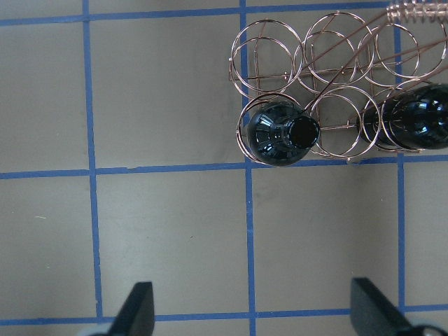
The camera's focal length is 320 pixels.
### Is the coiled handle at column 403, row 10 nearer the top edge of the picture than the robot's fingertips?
Yes

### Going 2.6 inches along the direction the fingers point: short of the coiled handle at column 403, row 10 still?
No

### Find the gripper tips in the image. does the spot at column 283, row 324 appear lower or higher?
Lower

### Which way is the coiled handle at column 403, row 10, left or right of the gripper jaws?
right

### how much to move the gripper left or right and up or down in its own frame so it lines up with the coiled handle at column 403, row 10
3.6 inches to the right; 5.8 inches up

